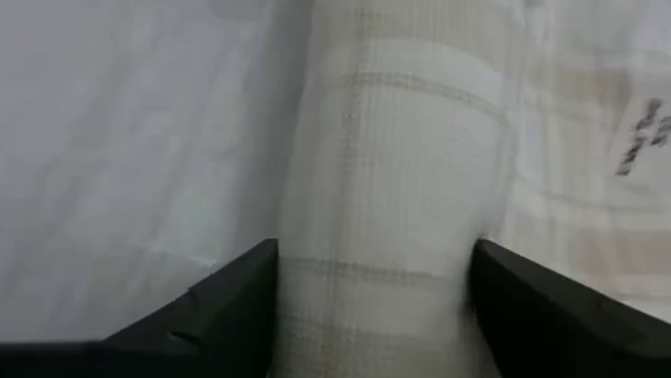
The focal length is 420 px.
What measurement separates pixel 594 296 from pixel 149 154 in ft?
0.361

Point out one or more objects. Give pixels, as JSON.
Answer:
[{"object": "small tag", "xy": [663, 129]}]

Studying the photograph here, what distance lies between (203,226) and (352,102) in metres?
0.054

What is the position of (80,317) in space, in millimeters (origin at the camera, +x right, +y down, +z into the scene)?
(-62, 31, 102)

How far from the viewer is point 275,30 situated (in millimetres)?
141

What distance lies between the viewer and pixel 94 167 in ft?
0.362

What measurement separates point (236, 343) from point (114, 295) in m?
0.052

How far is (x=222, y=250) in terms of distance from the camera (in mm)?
119

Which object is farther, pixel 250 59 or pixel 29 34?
pixel 250 59

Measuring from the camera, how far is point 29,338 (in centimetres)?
9.7

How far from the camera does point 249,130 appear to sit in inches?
5.12

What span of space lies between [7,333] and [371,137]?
94mm

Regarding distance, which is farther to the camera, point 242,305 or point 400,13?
point 400,13

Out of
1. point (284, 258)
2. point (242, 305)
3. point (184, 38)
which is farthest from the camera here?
point (184, 38)

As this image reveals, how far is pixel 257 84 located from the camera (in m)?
0.134

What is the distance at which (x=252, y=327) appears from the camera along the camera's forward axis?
0.080 meters

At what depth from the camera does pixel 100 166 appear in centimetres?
11.1

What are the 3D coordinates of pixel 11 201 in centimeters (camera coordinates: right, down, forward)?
(-7.8, 0.3, 10.1)
